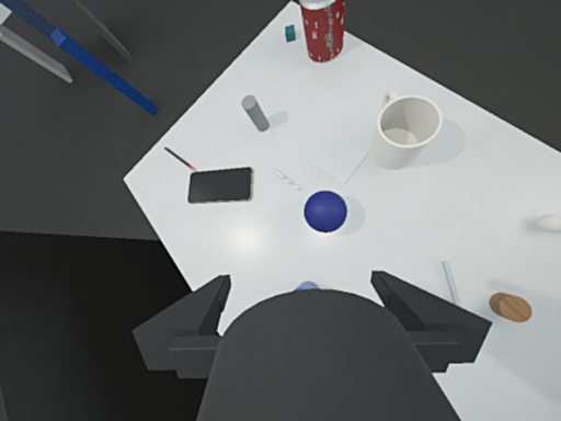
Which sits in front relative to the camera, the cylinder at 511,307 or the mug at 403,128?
The cylinder
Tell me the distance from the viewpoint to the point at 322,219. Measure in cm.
31 cm
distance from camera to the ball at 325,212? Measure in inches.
12 in
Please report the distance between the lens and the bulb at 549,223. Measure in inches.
11 in
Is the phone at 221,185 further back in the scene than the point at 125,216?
No
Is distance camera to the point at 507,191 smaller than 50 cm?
Yes
